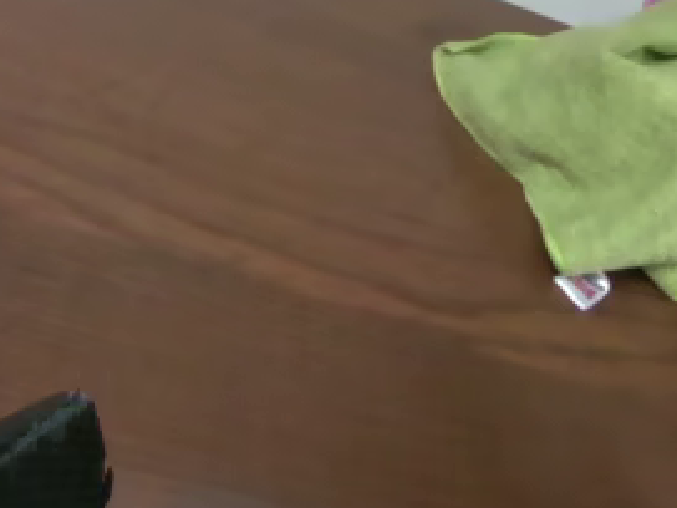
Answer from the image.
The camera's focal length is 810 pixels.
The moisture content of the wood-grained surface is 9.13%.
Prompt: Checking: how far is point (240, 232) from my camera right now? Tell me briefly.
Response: Estimated at 35.4 cm.

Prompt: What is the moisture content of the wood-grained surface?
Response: 9.13%

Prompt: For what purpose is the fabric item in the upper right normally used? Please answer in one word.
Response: Cleaning

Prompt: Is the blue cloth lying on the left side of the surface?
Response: No, the cloth is green and on the right.

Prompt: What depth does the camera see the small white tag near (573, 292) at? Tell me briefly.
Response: Roughly 37.6 cm.

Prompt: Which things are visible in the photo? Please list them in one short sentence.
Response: A green cloth with a small white tag, a brown wood-grained surface and part of a black object are visible.

